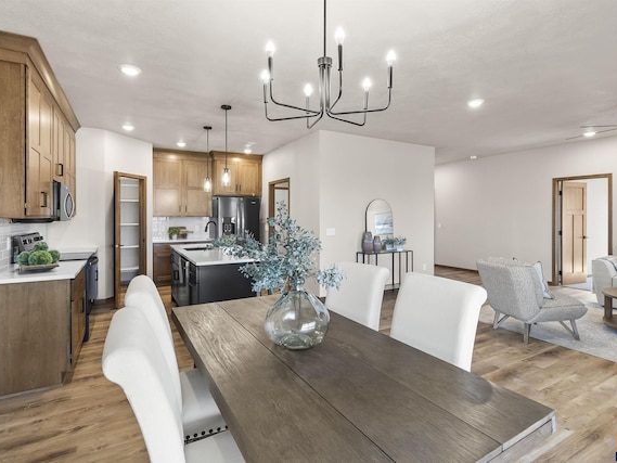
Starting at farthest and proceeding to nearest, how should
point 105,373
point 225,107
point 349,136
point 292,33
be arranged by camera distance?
point 349,136, point 225,107, point 292,33, point 105,373

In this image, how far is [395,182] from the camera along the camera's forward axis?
596cm

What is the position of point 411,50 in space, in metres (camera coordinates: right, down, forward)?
(0.81, -1.42, 2.69)

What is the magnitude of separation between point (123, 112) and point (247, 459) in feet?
14.4

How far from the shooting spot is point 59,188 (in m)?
3.36

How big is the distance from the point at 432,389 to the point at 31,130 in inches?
127

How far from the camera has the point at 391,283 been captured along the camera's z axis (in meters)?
6.10

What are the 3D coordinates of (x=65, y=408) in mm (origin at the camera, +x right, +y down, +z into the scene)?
(-1669, 1214, 2297)

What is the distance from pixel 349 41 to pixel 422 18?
52 centimetres

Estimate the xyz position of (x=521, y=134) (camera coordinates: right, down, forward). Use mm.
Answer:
(3391, -1542, 5527)

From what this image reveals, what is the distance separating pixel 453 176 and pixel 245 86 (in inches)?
250

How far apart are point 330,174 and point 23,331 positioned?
397 centimetres

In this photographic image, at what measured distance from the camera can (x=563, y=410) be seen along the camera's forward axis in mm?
2336

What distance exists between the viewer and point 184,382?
1742 millimetres

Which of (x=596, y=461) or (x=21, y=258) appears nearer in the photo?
(x=596, y=461)

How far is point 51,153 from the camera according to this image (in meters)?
3.23

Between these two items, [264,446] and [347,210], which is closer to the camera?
[264,446]

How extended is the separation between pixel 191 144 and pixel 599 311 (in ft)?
21.9

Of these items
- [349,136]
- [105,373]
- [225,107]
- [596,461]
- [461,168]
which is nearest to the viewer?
[105,373]

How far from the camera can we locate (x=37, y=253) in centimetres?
272

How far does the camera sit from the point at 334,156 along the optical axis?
204 inches

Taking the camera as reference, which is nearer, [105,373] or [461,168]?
[105,373]

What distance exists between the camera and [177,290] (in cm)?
481
